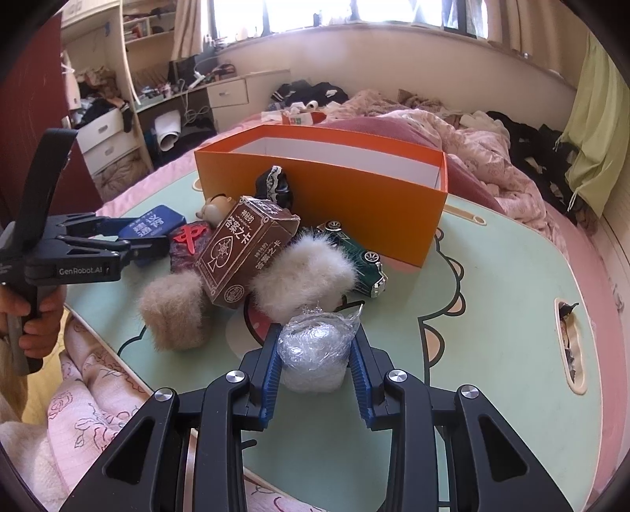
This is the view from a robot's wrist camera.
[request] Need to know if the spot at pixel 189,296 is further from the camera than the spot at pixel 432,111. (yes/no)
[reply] No
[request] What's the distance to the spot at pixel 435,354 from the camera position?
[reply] Approximately 13.0 cm
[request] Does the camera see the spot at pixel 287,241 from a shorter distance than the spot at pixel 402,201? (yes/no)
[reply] Yes
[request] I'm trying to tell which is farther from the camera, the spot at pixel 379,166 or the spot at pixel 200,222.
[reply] The spot at pixel 379,166
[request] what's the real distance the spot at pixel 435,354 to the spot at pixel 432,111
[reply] Approximately 125.5 cm
